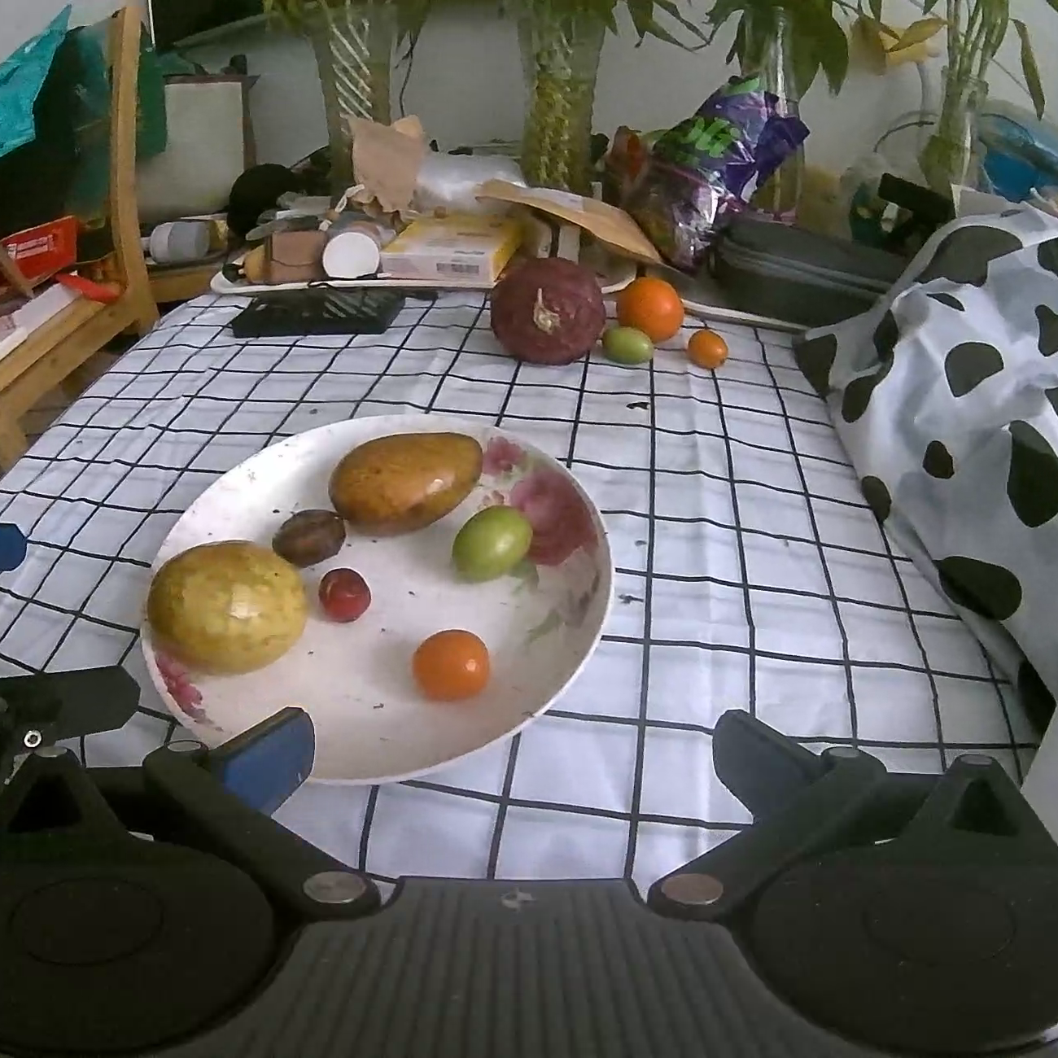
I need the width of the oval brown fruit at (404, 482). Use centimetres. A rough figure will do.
Maybe 5 centimetres.
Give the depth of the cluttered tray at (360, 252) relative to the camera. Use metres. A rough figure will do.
The depth is 0.49 metres.
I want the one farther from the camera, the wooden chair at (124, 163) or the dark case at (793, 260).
That would be the wooden chair.
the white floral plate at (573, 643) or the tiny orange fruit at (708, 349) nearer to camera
The white floral plate, by the look of it.
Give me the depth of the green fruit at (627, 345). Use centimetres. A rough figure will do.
40 centimetres.
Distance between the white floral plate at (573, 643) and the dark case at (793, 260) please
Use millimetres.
Best guess: 381 millimetres.
